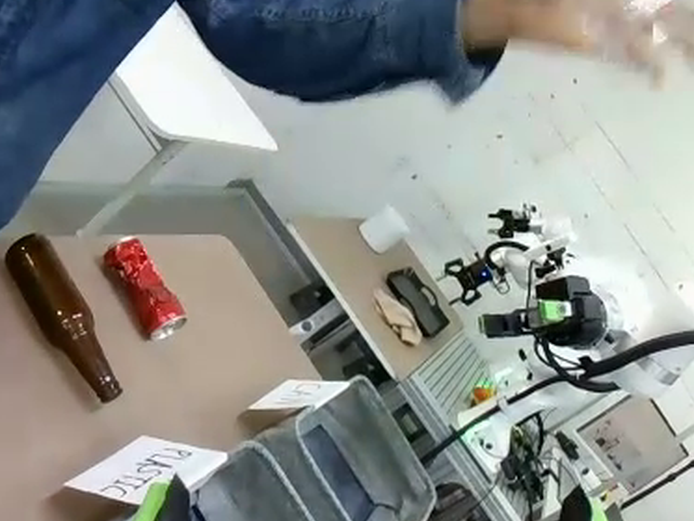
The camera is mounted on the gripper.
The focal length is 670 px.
- Point (x=668, y=453) — depth?
(A) 6.8 meters
(B) 2.6 meters
(C) 4.2 meters
- (B)
- In the actual world, point (x=272, y=177) is how far from point (x=668, y=453)?
(A) 1.2 meters
(B) 2.6 meters
(C) 0.6 meters
(D) 5.4 meters
- (B)
- So how far away from us is point (x=36, y=289) in this picture?
(A) 0.6 meters
(B) 0.4 meters
- (A)
- In the actual world, point (x=289, y=177) is how far from point (x=430, y=494)?
(A) 3.1 meters
(B) 5.6 meters
(C) 0.9 meters
(D) 1.7 meters
- (A)
- Q: distance between point (x=168, y=319) and point (x=406, y=149)?
(A) 2.9 meters
(B) 1.5 meters
(C) 0.8 meters
- (A)
